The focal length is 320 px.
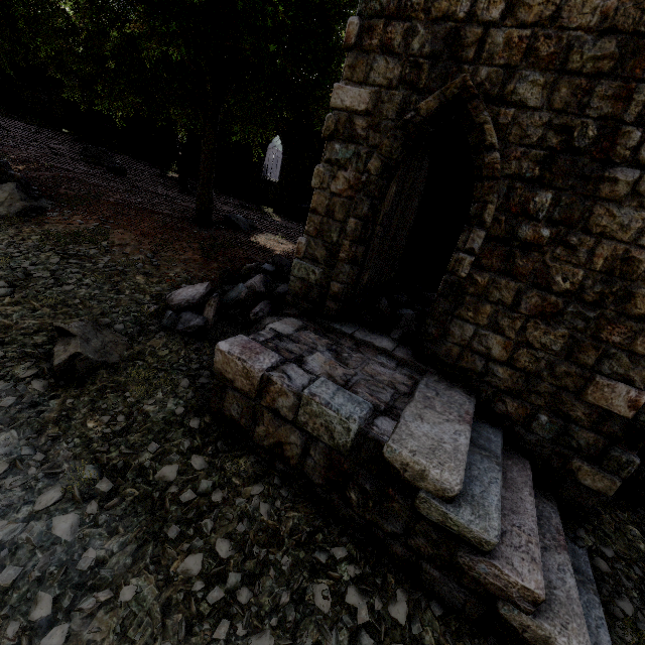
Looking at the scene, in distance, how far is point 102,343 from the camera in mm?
5469

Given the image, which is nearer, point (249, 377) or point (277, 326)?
point (249, 377)

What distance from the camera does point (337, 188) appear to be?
18.5 ft

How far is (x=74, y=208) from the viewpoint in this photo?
9.33 metres

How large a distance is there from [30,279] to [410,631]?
8582 millimetres

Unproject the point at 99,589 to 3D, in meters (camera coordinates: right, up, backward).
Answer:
(-2.15, -2.57, -3.11)

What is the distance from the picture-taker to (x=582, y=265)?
4281 millimetres

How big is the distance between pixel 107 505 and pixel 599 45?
7762mm

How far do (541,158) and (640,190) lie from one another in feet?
3.80

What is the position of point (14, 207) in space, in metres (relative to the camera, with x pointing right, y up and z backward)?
(-8.03, 3.01, -8.41)

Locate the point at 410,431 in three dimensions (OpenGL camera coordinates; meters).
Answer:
(1.05, -1.30, -3.83)

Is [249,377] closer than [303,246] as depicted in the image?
Yes

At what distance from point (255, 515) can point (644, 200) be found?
6.06m

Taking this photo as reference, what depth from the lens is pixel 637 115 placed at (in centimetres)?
375

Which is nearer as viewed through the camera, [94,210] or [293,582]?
[293,582]

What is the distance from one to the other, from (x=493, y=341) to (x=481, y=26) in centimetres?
427

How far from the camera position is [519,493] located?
4.30m

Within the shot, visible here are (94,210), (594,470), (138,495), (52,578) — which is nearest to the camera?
(52,578)

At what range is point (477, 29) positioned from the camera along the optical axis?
14.0ft

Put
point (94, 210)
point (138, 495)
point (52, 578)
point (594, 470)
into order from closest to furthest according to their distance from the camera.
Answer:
point (52, 578)
point (138, 495)
point (594, 470)
point (94, 210)

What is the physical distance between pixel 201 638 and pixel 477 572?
2.79m

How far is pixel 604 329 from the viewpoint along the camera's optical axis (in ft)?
14.2

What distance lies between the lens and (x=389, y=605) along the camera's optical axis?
354cm
